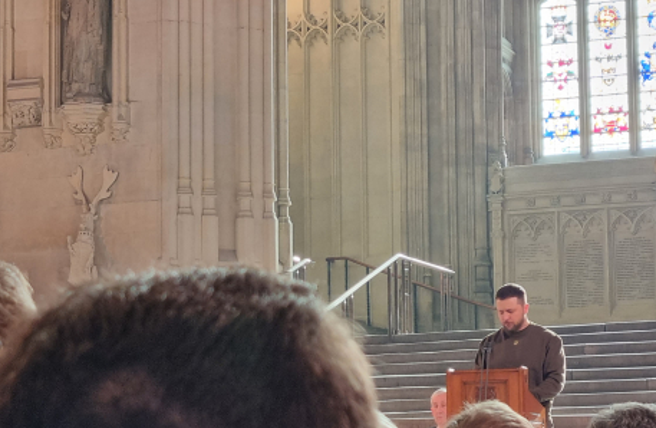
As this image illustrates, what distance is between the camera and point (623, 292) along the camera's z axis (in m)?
18.6

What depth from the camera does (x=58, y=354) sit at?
101 cm

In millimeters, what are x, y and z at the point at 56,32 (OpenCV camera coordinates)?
(-2106, -1410, 11495)

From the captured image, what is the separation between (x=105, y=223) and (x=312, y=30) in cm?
768

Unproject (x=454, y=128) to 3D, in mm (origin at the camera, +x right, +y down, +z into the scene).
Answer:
(1608, -1087, 18721)

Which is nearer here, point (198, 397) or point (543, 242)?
point (198, 397)

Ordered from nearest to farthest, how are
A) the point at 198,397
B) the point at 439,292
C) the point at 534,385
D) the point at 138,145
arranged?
the point at 198,397 < the point at 534,385 < the point at 138,145 < the point at 439,292

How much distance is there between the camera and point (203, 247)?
11078 mm

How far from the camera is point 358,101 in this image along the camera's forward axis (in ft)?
59.8

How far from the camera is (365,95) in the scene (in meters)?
18.2

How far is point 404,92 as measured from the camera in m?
18.1

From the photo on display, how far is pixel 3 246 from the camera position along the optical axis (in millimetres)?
11551

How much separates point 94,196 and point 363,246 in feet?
23.5

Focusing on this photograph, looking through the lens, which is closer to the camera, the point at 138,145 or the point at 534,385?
the point at 534,385

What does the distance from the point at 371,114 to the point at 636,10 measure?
15.8 feet

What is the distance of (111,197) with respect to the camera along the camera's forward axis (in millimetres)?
11282

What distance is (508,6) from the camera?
21.0 metres

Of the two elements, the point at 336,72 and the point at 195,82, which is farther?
the point at 336,72

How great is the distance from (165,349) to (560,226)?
1825 centimetres

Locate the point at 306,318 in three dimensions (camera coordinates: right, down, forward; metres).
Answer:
(-0.02, 0.07, 1.04)

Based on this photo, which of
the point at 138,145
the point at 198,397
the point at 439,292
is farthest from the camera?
the point at 439,292

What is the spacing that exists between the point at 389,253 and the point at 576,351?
20.2ft

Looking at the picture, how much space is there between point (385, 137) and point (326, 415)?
56.5 ft
